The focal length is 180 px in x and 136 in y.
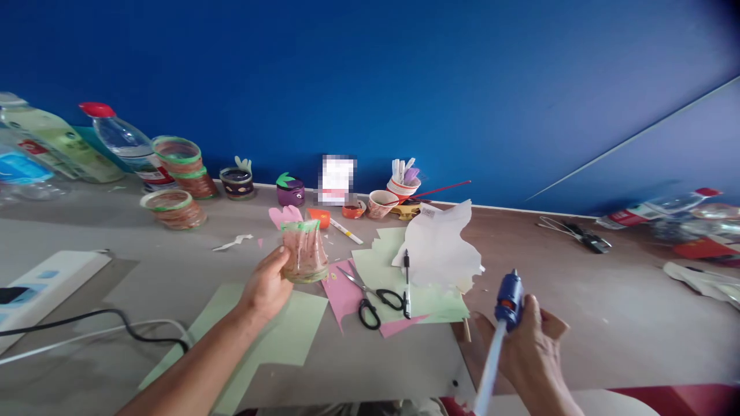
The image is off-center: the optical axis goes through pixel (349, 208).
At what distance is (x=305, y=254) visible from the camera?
26.0 centimetres

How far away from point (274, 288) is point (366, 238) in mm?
239

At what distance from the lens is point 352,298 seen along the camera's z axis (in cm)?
31.3

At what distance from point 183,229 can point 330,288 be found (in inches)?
12.84

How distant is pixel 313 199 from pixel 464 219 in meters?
0.384

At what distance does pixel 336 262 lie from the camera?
14.44 inches

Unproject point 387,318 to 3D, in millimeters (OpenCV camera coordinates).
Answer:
(62, 238, 299)

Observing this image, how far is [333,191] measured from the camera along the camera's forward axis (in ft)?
1.514

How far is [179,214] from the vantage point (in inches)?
12.69

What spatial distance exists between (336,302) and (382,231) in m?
0.221

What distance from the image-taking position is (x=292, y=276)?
253 millimetres

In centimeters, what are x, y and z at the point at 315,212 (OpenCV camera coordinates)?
(-7.2, 1.4, 39.6)

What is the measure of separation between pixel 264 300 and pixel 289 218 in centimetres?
15.1

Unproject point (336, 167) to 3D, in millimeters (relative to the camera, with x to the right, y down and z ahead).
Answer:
(-31, -132, 454)

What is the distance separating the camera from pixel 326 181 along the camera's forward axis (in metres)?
0.458

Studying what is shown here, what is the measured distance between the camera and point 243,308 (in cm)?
21.7

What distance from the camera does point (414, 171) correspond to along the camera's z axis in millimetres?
442
